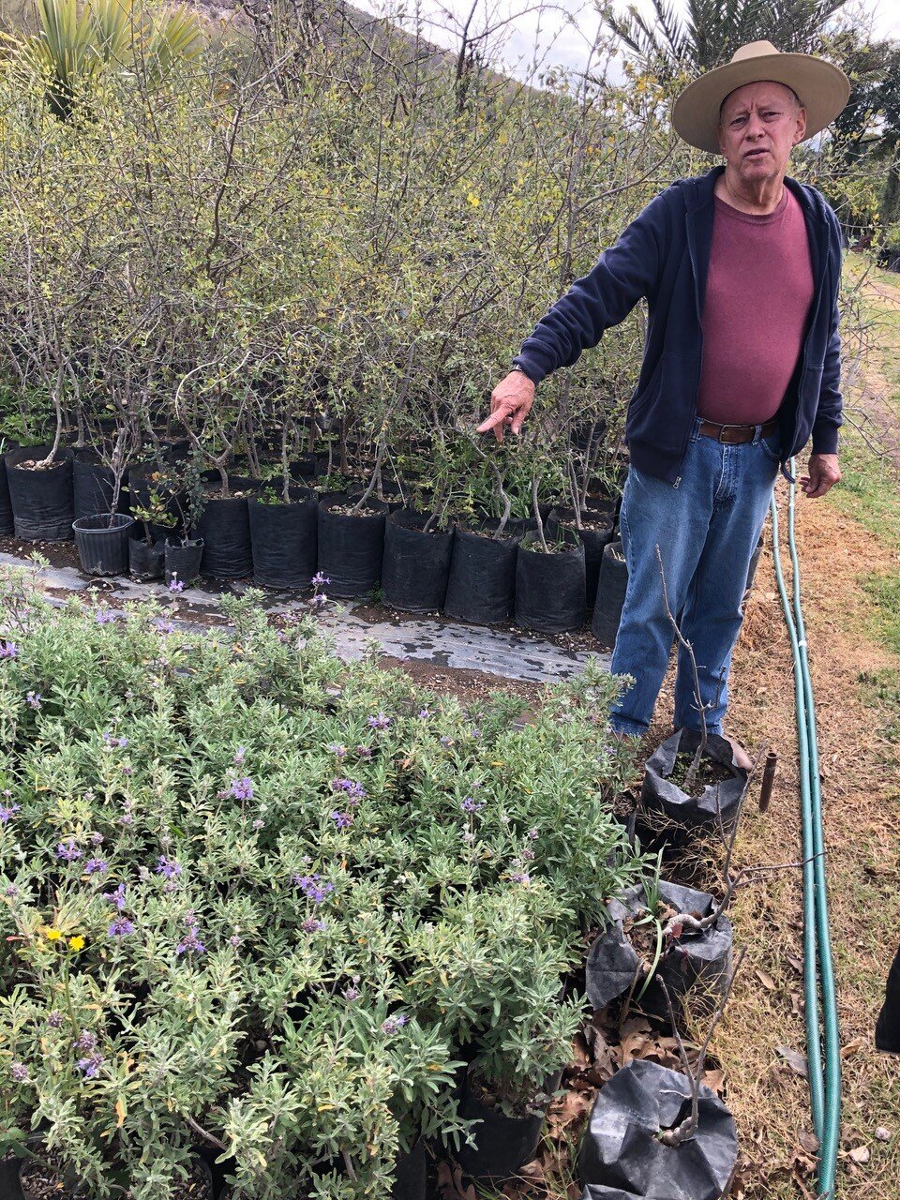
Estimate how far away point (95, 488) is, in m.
4.855
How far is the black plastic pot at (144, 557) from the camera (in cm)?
453.9
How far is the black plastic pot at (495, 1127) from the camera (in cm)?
169.0
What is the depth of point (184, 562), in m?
4.484
